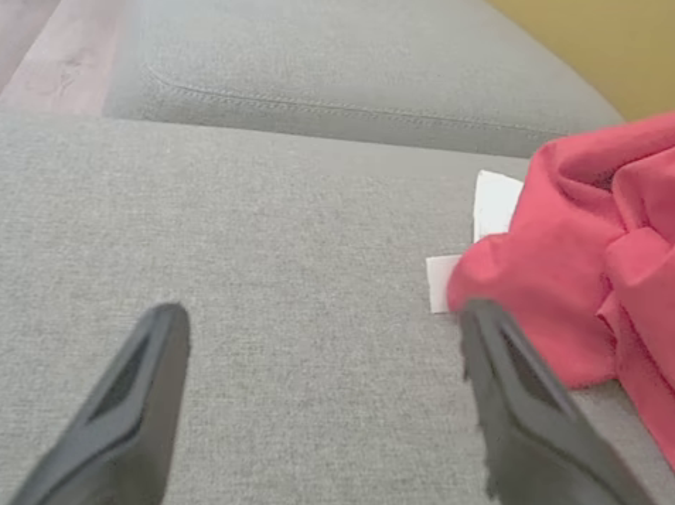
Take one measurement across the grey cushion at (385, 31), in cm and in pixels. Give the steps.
Actual span ~ 51.5 cm
Edges: (133, 6), (542, 47)
Apparent span = sqrt((542 - 133)**2 + (47 - 6)**2) = 411 px
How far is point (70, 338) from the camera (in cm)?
26.5
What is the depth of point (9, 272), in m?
0.291
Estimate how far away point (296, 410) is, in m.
0.253
